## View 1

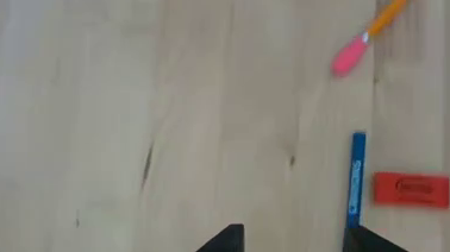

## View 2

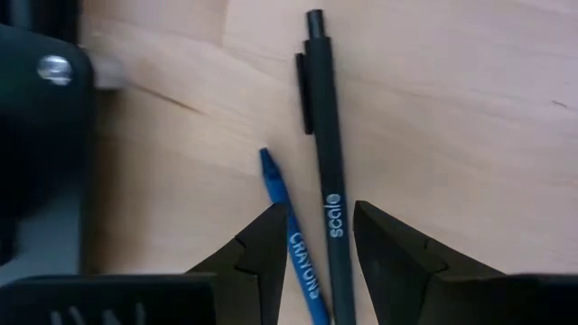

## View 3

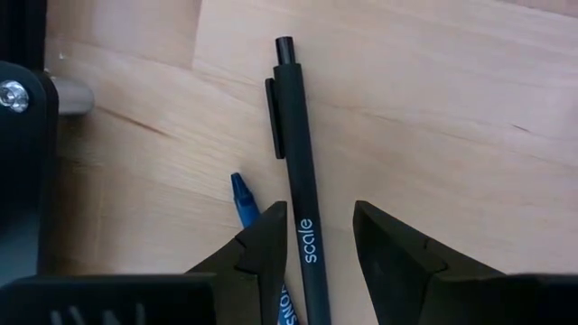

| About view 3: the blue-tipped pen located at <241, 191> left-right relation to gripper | left |
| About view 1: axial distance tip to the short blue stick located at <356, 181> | 0.13 m |
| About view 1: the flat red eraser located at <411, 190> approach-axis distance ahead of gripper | 0.12 m |
